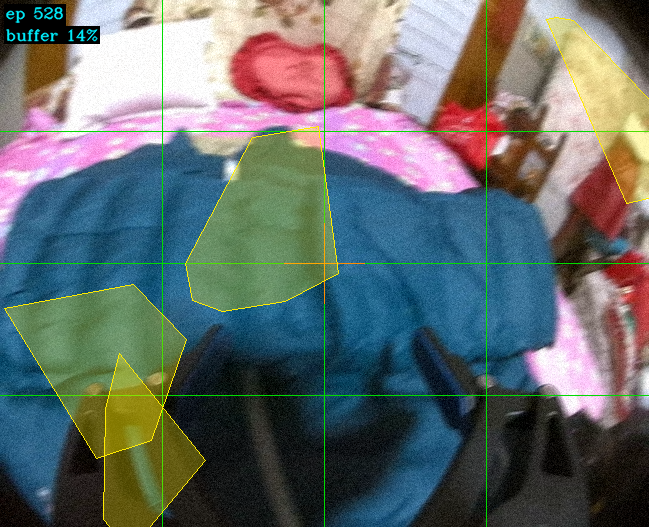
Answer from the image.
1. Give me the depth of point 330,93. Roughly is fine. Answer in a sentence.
Seen from the camera, point 330,93 lies at a depth of 0.72 m.
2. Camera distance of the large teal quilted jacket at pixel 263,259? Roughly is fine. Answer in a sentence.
The large teal quilted jacket at pixel 263,259 is at a depth of 0.17 m.
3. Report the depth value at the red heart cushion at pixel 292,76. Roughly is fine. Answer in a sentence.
The depth at the red heart cushion at pixel 292,76 is 0.65 m.
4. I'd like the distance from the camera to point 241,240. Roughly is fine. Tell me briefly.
Measured from the camera, point 241,240 is 0.17 m away.
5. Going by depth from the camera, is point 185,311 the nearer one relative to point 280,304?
yes
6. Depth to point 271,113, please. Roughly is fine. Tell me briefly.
Point 271,113 sits 0.63 m from the camera.
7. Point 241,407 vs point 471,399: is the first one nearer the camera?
no
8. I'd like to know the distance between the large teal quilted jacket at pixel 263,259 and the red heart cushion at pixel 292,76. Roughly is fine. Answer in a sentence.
The actual distance between the large teal quilted jacket at pixel 263,259 and the red heart cushion at pixel 292,76 is close to 0.78 m.
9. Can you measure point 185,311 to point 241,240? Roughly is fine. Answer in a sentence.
The vector from point 185,311 to point 241,240 has a length of 0.07 m.
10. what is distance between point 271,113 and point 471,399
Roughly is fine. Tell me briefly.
The Euclidean distance from point 271,113 to point 471,399 measures 0.78 m.
